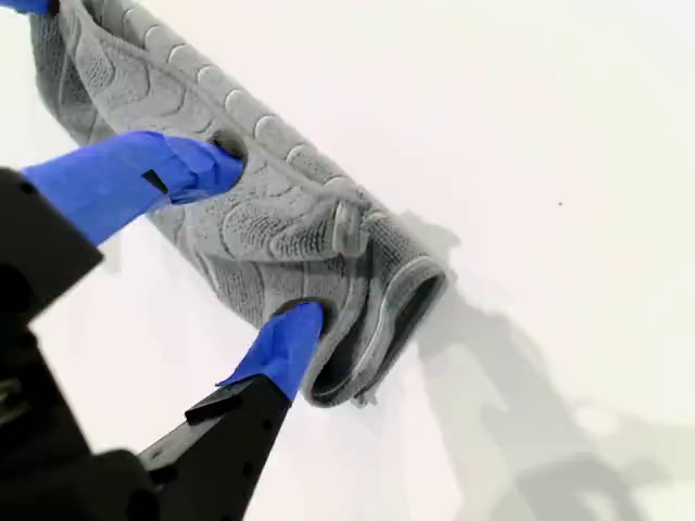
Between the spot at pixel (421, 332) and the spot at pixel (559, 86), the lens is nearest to the spot at pixel (559, 86).
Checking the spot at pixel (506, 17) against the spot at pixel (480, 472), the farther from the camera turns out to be the spot at pixel (480, 472).
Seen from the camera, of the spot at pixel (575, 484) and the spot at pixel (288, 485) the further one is the spot at pixel (288, 485).
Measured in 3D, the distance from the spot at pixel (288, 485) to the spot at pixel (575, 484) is 14.9 cm.
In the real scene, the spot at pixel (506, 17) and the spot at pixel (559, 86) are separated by 2.8 cm, point to point.
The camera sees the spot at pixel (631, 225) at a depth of 14.0 cm.
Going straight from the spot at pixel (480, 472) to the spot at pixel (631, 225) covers 10.4 cm.
